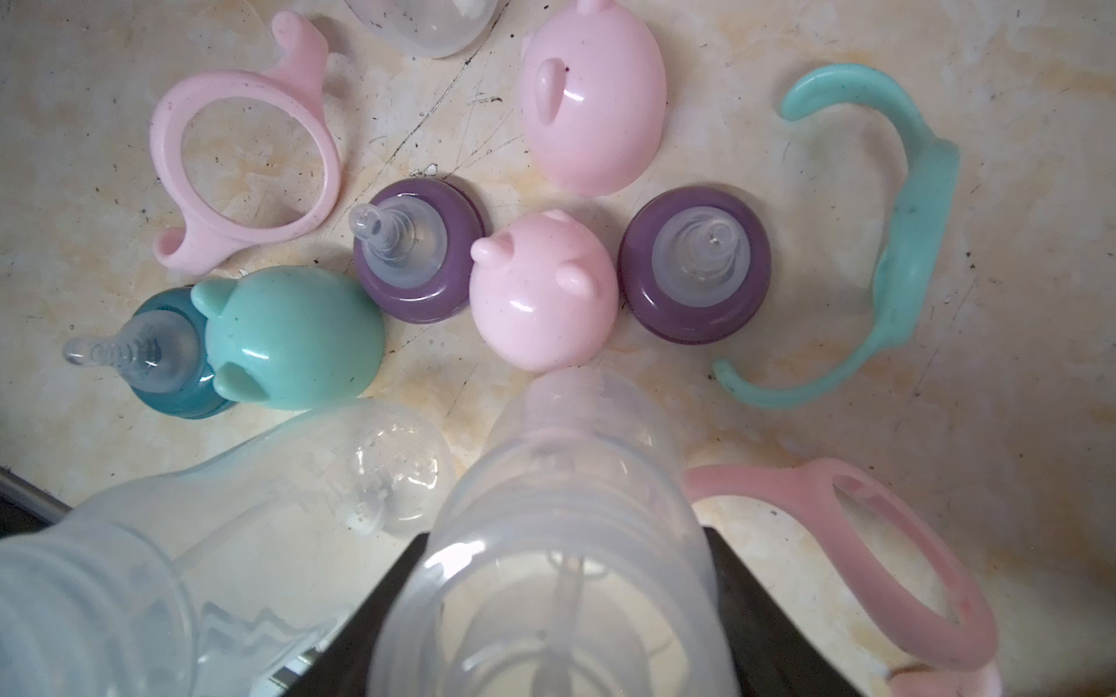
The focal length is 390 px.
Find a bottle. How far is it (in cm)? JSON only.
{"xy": [106, 591], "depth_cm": 7.2}
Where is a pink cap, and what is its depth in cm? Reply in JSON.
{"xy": [544, 291], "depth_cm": 14.6}
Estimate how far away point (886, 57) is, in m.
0.18
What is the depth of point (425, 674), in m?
0.06
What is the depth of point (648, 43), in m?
0.16
